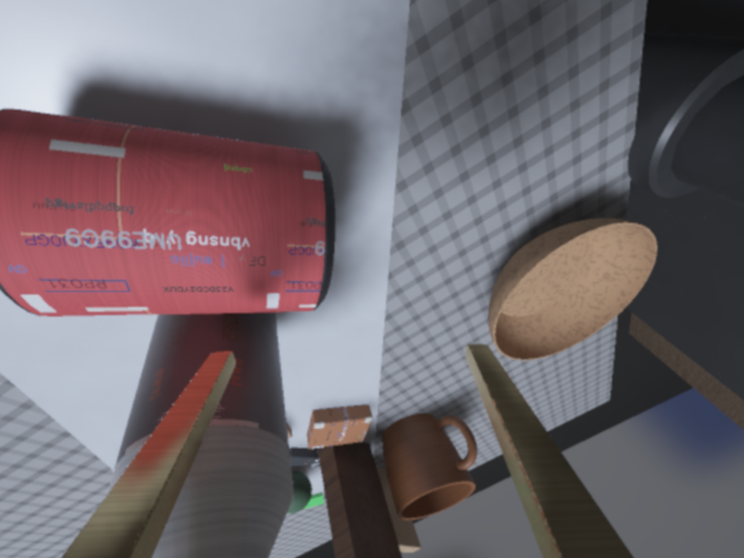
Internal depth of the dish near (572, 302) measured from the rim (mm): 35 mm
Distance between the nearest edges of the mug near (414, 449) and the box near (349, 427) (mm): 34 mm
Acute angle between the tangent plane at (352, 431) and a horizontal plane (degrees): 0°
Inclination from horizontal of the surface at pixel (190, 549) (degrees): 60°
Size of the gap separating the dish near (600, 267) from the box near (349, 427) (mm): 141 mm
